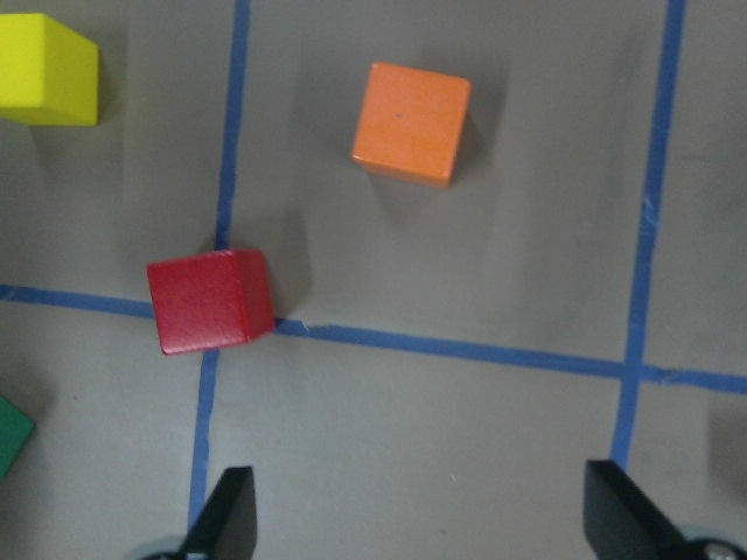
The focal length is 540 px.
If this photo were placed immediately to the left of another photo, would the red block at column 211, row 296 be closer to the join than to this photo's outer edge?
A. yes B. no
B.
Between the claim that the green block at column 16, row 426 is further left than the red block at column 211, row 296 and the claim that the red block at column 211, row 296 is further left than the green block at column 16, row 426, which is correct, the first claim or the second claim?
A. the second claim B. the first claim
B.
